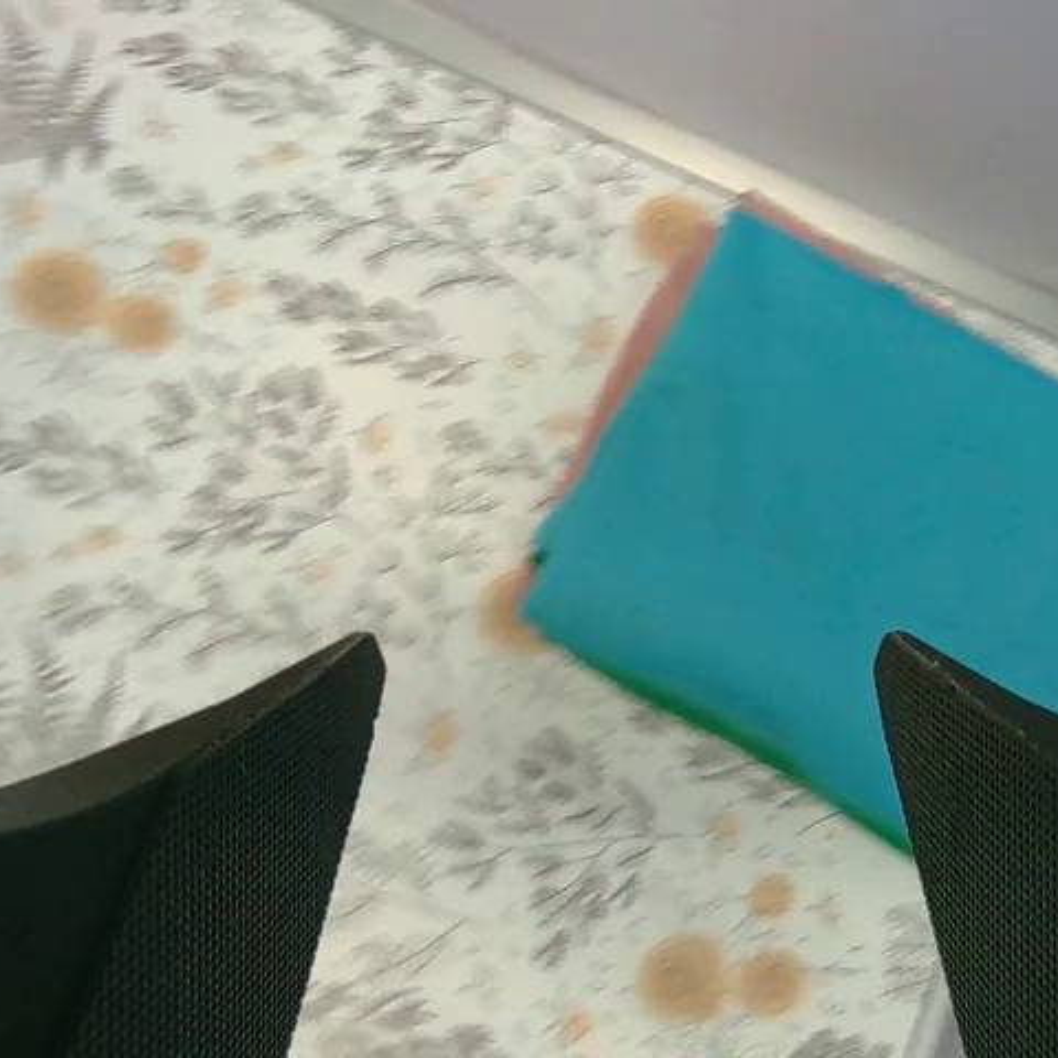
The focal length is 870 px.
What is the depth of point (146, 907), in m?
0.08
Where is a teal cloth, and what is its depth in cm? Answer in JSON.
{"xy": [827, 472], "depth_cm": 35.6}
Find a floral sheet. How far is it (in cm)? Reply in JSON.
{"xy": [285, 298], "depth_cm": 40.8}
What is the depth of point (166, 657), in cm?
38.4
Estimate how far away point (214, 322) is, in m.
0.40
